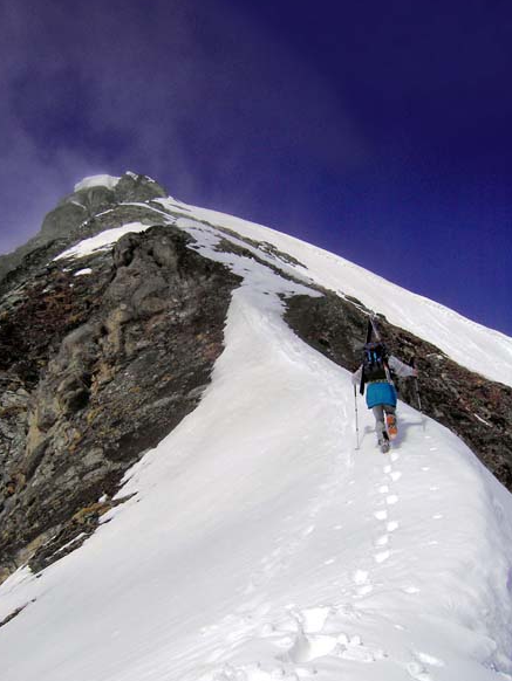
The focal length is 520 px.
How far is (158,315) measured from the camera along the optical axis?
20.1 metres

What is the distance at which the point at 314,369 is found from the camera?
42.8ft

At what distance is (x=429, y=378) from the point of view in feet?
66.4

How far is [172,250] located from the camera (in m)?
22.5

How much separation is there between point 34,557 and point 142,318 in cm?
1035

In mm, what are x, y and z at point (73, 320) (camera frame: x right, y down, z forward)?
(-7855, -885, 22437)

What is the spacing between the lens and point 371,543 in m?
4.97

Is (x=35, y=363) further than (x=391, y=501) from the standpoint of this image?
Yes

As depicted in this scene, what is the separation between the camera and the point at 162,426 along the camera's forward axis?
13833mm

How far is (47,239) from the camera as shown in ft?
226

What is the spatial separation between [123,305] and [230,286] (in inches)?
169

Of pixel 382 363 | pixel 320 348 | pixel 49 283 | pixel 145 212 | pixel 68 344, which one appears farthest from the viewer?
pixel 145 212

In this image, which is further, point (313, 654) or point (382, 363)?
point (382, 363)

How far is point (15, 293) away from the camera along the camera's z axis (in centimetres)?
2714

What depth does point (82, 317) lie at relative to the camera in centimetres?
2214

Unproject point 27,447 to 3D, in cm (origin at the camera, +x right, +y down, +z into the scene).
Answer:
(-789, 370, 1805)

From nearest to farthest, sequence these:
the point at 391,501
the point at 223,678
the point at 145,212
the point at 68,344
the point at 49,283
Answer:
the point at 223,678 → the point at 391,501 → the point at 68,344 → the point at 49,283 → the point at 145,212

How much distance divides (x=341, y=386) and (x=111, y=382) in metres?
8.93

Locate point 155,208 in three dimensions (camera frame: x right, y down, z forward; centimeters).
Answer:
(-802, -1050, 4156)

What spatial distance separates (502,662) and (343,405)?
7258 mm

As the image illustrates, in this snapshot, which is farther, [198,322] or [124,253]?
[124,253]

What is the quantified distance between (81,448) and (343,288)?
32.9m

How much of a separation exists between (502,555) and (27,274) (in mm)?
34790
